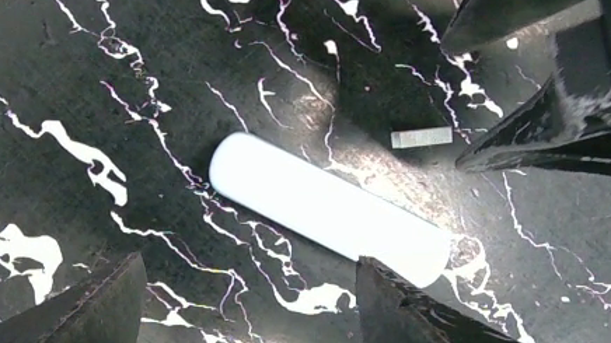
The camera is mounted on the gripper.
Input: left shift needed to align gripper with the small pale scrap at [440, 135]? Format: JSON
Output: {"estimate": false}
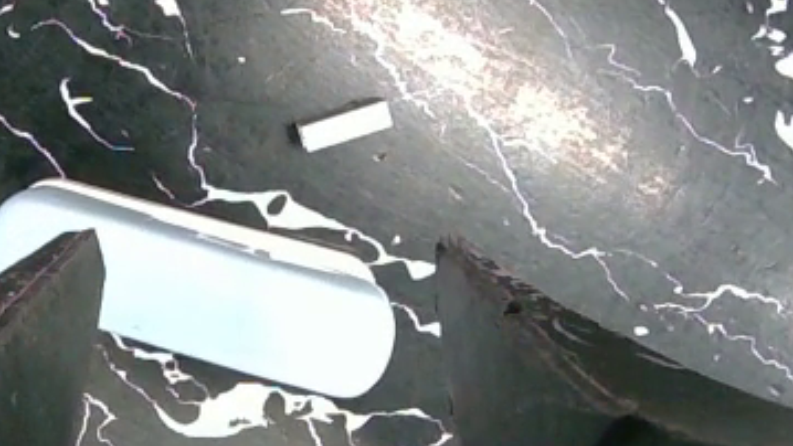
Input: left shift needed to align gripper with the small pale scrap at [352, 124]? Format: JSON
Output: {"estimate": false}
